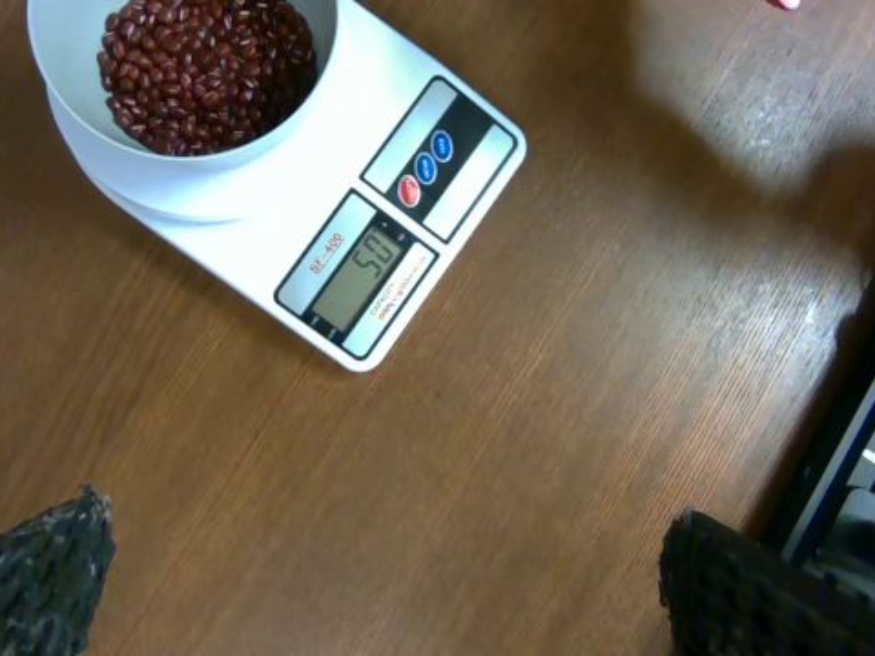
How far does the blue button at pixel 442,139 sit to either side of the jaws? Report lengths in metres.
right by 0.023

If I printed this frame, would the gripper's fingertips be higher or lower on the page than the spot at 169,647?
higher

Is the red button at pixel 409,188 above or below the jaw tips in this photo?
above

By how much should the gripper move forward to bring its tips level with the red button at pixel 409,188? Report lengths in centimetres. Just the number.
23.0

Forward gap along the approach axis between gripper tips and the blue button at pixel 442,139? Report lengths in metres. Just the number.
0.244

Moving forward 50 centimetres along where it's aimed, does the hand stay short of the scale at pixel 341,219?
nope

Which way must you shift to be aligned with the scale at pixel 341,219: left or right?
left

